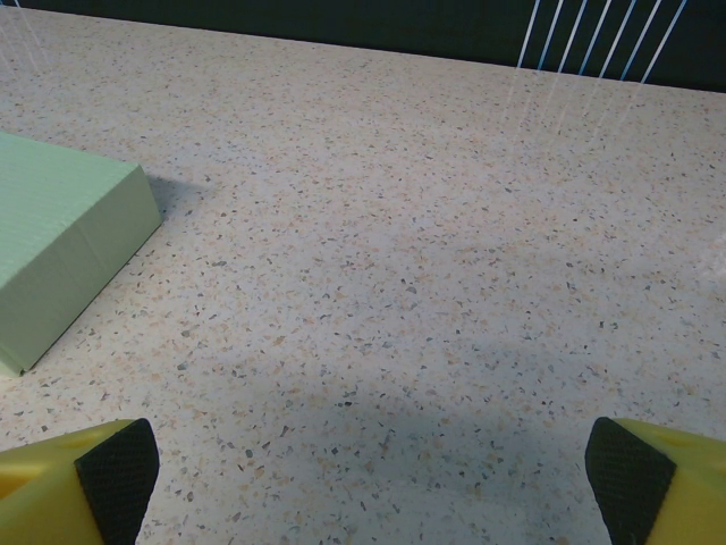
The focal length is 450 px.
camera depth of the green box @ (57, 244) - 19.1 centimetres
pixel (179, 270) depth estimate - 22.9 centimetres
farther item, pixel (286, 119) vs pixel (70, 282) - Pixel (286, 119)
pixel (53, 174) to the green box @ (57, 244) dist - 4.7 centimetres
distance from pixel (286, 119) to pixel (70, 282) - 18.8 centimetres
front-most of pixel (261, 92), pixel (53, 174) - Pixel (53, 174)
depth of pixel (153, 161) - 28.9 centimetres
depth to pixel (294, 492) - 16.3 centimetres
